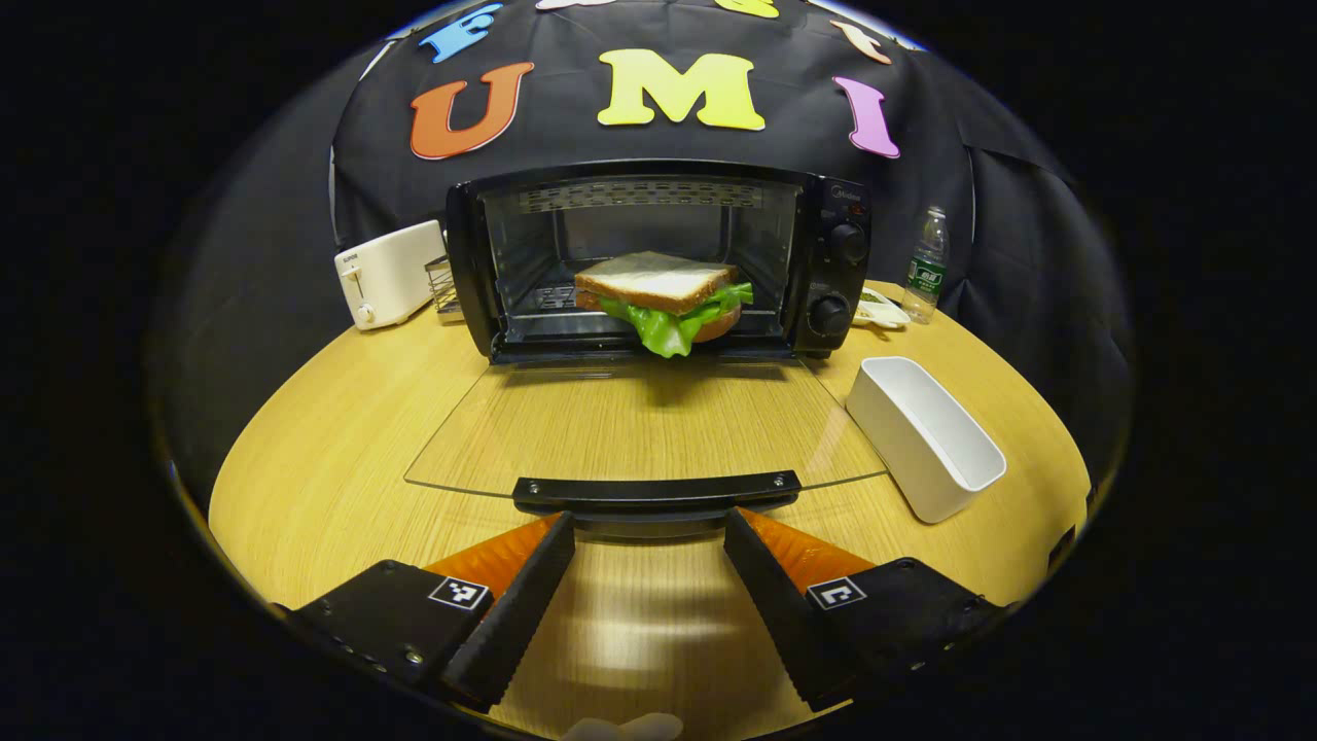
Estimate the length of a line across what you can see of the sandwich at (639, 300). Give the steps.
True span: about 13.4 cm
Edges: (577, 290), (739, 318)
Apparent span = sqrt((739 - 577)^2 + (318 - 290)^2) = 164 px
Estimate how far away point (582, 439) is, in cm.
21.5
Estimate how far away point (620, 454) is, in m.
0.20
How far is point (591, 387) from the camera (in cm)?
26.3
